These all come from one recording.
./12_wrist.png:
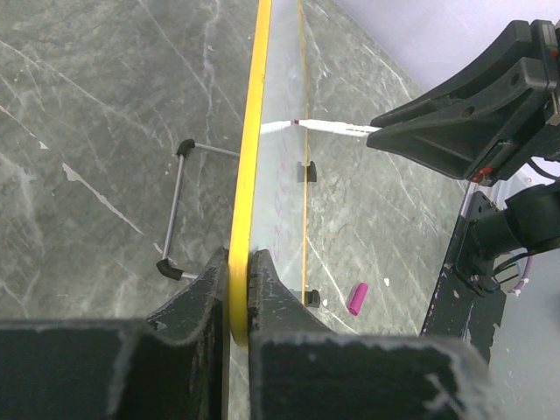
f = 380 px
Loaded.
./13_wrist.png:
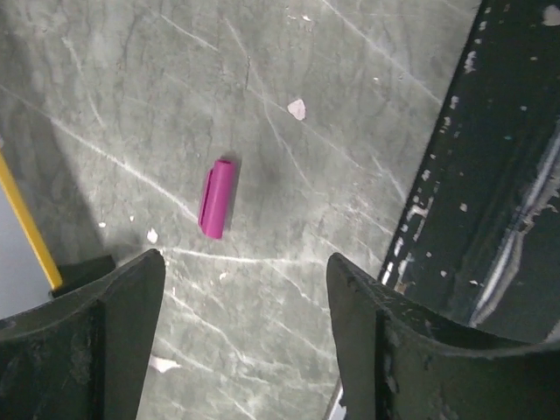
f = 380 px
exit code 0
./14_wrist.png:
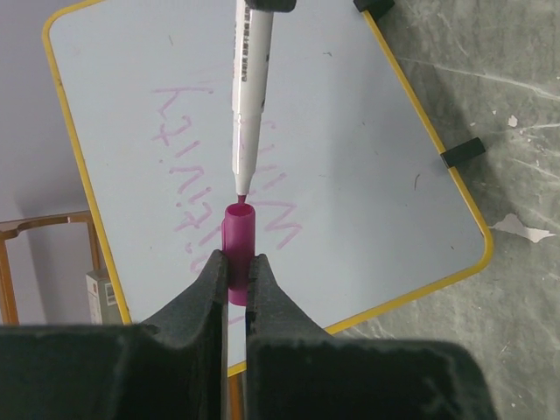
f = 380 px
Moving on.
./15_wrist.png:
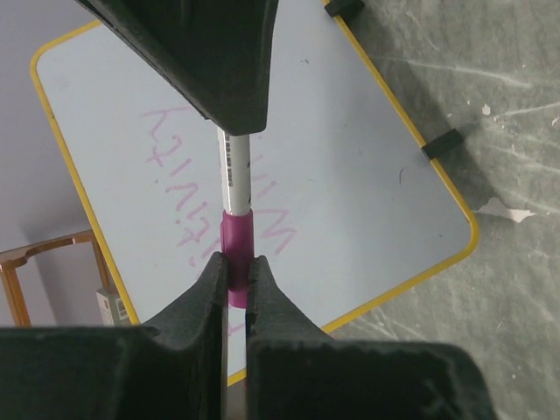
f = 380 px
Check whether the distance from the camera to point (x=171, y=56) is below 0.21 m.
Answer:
yes
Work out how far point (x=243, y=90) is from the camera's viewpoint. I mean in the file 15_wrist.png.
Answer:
Point (x=243, y=90) sits about 0.102 m away.
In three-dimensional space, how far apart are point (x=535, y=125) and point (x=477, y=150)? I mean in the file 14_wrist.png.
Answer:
Best guess: 0.042 m.
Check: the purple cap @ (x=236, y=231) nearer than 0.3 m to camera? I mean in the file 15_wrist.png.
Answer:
yes
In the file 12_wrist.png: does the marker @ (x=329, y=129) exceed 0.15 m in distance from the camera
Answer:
yes
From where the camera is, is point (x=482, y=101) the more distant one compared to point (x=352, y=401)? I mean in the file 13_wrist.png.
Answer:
yes
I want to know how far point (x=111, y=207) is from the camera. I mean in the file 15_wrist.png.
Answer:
Roughly 0.309 m from the viewpoint.
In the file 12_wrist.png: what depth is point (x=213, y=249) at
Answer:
The depth is 0.383 m.
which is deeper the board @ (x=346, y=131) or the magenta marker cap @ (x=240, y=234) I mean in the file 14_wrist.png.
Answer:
The board sits farther back.
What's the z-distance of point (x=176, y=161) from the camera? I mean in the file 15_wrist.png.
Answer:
Looks like 0.318 m.
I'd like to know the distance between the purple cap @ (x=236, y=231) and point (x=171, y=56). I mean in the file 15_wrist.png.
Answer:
It comes to 0.063 m.
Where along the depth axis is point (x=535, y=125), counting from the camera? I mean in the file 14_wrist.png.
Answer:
Looks like 0.283 m.
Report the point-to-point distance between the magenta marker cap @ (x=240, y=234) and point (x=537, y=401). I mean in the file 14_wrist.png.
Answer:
Roughly 0.317 m.
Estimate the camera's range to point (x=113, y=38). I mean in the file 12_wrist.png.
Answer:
Around 0.426 m.
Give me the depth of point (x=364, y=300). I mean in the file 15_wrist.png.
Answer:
Depth: 0.294 m.
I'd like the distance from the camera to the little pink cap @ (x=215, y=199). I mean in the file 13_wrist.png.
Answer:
0.200 m or so.
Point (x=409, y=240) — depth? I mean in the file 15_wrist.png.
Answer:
Roughly 0.305 m from the viewpoint.
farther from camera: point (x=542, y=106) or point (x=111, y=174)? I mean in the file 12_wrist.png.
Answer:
That's point (x=111, y=174).
